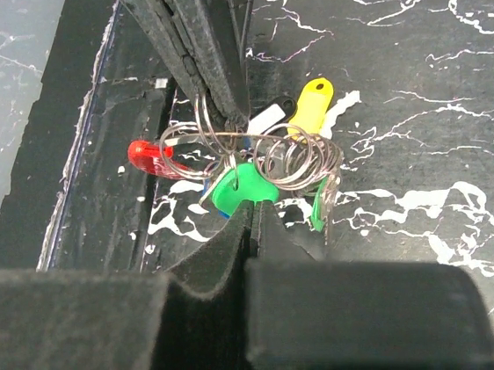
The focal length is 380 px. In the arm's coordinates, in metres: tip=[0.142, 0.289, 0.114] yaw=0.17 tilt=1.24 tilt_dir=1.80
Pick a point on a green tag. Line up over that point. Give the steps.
Green tag: at (254, 189)
Where the gripper would land: (254, 208)
Gap right in the picture ≈ 0.003 m
Gap up in the picture ≈ 0.004 m
Picture right, in the arm's axes = (cos(yaw), sin(yaw)) = (cos(0.17), sin(0.17)) = (0.986, 0.169)
Picture up, in the arm's axes = (-sin(yaw), cos(yaw)) = (-0.169, 0.986)
Move = gap right × picture right + gap up × picture up = 0.003 × (0.986, 0.169) + 0.004 × (-0.169, 0.986) = (0.002, 0.004) m
Goal = tip + move = (0.142, 0.289) + (0.002, 0.004) = (0.144, 0.293) m
Distance to move = √(0.002² + 0.004²) = 0.004 m
Lined up already (within 0.02 m)? 0.004 < 0.02, so yes
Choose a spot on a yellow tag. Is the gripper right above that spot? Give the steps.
Yellow tag: at (316, 93)
Where the gripper would land: (254, 208)
Gap right in the picture ≈ 0.023 m
Gap up in the picture ≈ 0.102 m
Picture right, in the arm's axes = (cos(yaw), sin(yaw)) = (cos(0.17), sin(0.17)) = (0.986, 0.169)
Picture up, in the arm's axes = (-sin(yaw), cos(yaw)) = (-0.169, 0.986)
Move = gap right × picture right + gap up × picture up = 0.023 × (0.986, 0.169) + 0.102 × (-0.169, 0.986) = (0.005, 0.104) m
Goal = tip + move = (0.142, 0.289) + (0.005, 0.104) = (0.147, 0.393) m
Distance to move = √(0.005² + 0.104²) = 0.104 m
Lined up (within 0.02 m)? 0.104 ≥ 0.02, so no
